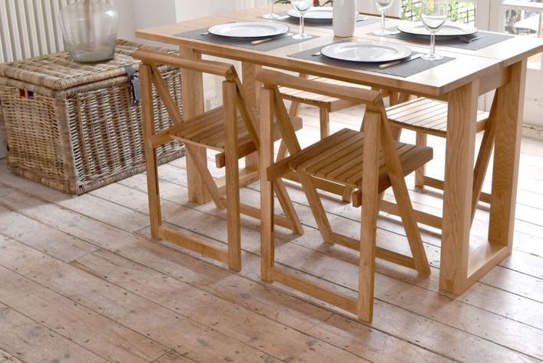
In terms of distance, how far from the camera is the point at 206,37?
118 inches

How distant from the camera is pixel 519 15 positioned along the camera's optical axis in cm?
397

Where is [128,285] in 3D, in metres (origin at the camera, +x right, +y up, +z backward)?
(-0.50, -0.37, -2.84)

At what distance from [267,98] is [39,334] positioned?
1049 millimetres

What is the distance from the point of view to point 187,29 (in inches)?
125

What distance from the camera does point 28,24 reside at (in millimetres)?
4042

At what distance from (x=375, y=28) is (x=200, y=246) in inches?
43.3

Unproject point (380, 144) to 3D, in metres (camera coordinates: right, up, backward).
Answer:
(0.34, 0.12, -2.40)

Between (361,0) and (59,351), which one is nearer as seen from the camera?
(59,351)

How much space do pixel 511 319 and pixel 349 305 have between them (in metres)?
0.53

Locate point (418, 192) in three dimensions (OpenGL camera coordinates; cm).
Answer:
(67, -5, -347)

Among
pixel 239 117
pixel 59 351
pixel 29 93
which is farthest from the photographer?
pixel 29 93

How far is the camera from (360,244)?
100 inches

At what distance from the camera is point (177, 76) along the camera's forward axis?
3.89 m

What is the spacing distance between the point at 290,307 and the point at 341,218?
0.72m

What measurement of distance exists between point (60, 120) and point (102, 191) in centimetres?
39

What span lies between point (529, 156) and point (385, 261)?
4.47 ft

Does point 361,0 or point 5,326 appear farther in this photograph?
point 361,0

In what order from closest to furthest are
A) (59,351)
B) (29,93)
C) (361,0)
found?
1. (59,351)
2. (29,93)
3. (361,0)

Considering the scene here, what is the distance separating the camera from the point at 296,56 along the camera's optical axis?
269cm

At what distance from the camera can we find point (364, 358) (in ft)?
7.76

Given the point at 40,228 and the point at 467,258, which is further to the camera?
the point at 40,228

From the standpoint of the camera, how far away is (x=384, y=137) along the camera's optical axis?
236 cm
